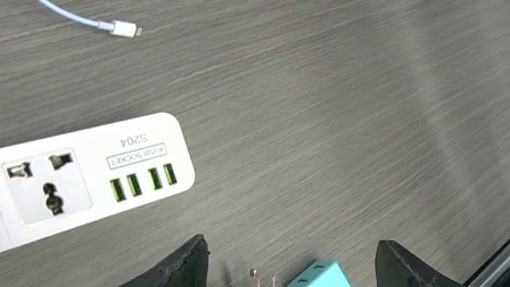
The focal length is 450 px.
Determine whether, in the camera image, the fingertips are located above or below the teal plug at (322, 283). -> above
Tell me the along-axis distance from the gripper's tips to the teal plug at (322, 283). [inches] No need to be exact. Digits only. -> 3
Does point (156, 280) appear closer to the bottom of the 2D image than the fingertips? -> yes
